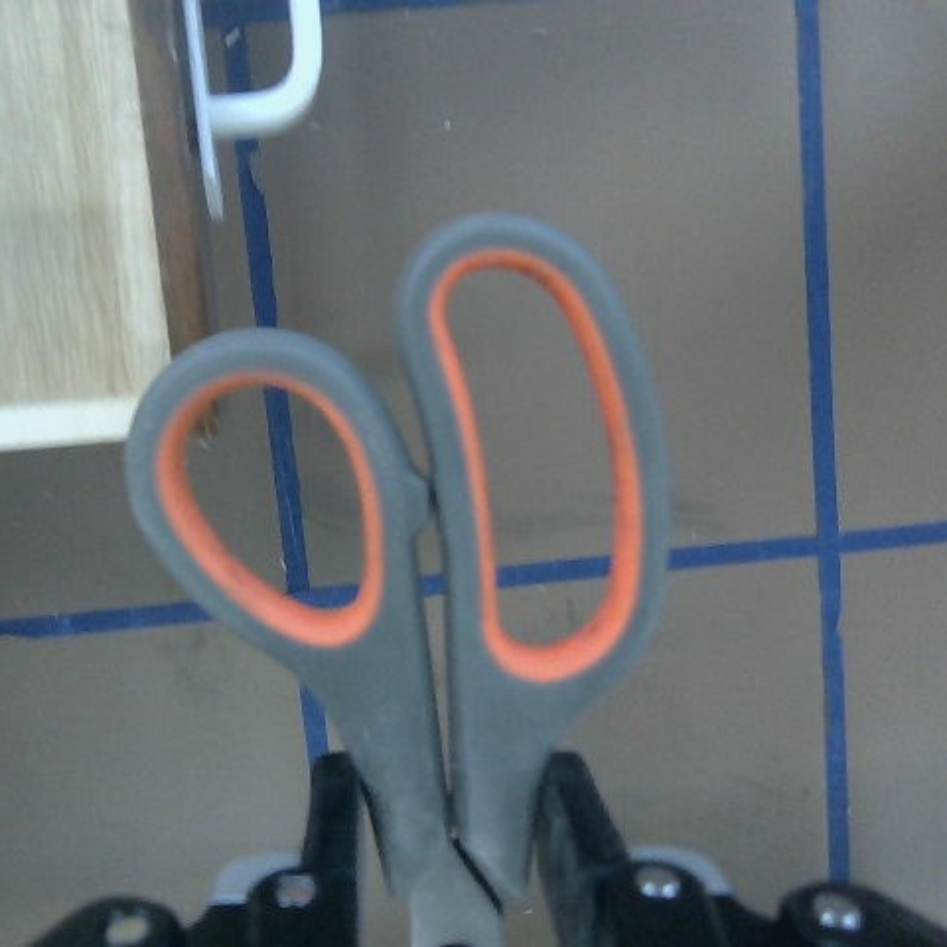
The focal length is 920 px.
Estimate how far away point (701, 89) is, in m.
0.383
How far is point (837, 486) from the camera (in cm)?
40.8
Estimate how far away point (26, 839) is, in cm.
41.7
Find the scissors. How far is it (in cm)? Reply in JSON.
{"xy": [452, 847], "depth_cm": 14.8}
